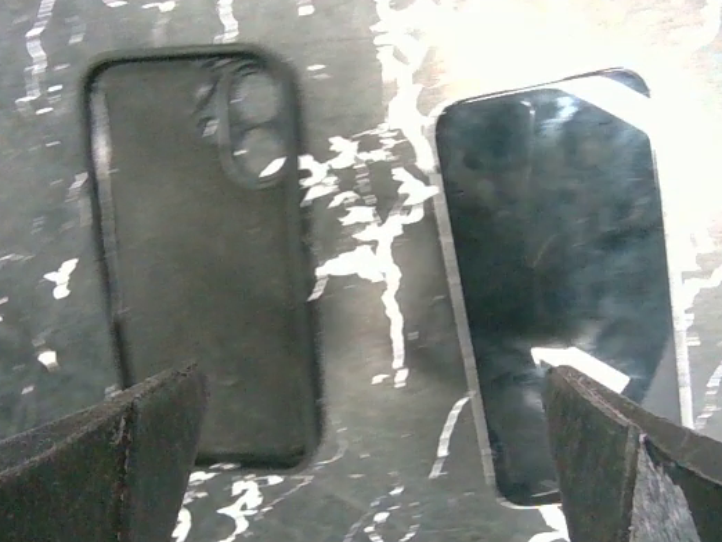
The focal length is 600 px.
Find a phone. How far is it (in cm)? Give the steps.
Location: (192, 112)
Opposite edges: (188, 49), (220, 462)
Size in the image = sqrt((220 - 188)^2 + (462 - 49)^2) = 414 px
Actual size ≈ 15.2 cm
Depth = focal length * actual size / size in the image = 600 * 15.2 / 414 = 22.0 cm
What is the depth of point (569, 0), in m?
0.18
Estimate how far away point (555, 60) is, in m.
0.19
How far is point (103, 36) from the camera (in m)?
0.20
